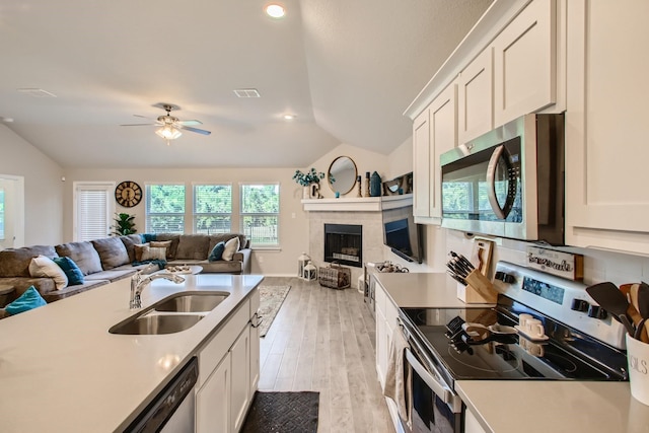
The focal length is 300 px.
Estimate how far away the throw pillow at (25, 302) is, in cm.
184.2
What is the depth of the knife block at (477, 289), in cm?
169.2
